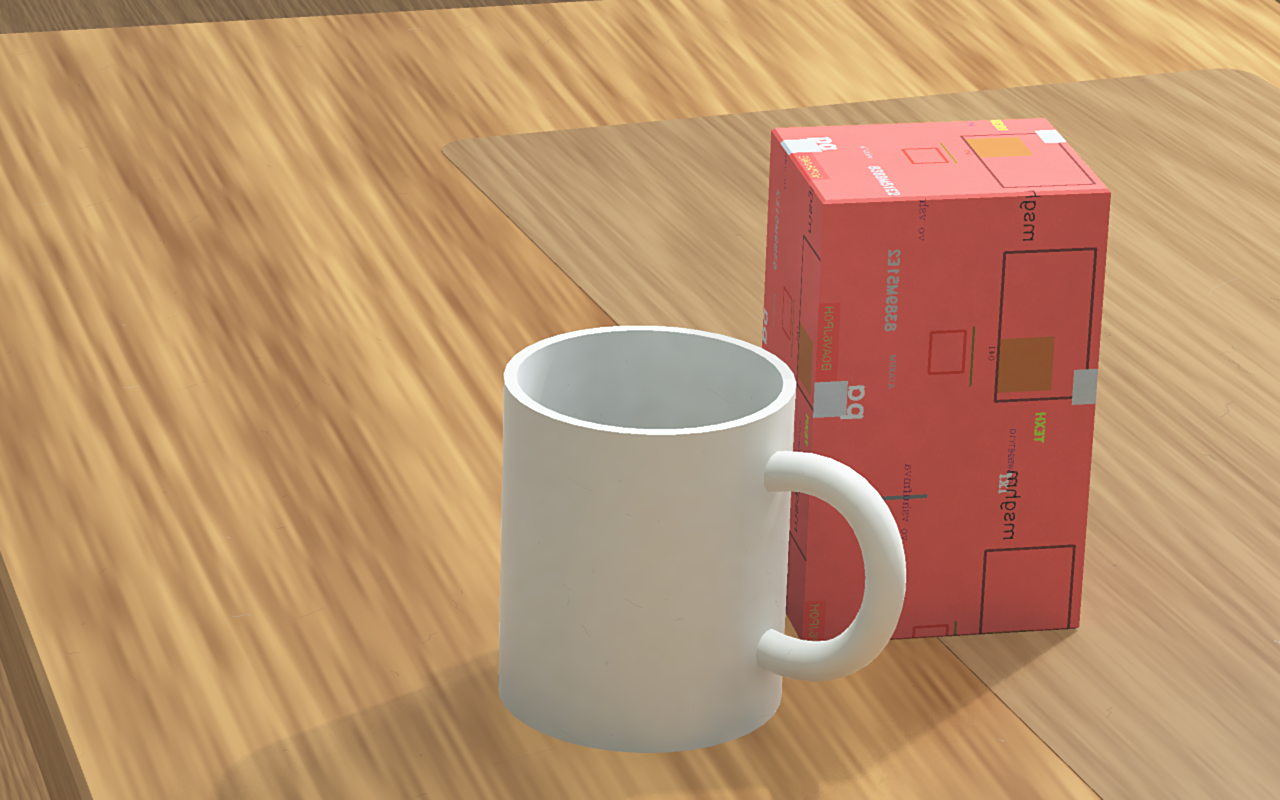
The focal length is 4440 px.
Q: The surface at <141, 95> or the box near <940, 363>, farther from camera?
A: The surface at <141, 95>
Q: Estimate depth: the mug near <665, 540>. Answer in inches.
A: About 42.2in
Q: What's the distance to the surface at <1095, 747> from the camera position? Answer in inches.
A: About 43.4in
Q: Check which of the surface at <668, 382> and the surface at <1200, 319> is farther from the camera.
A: The surface at <1200, 319>
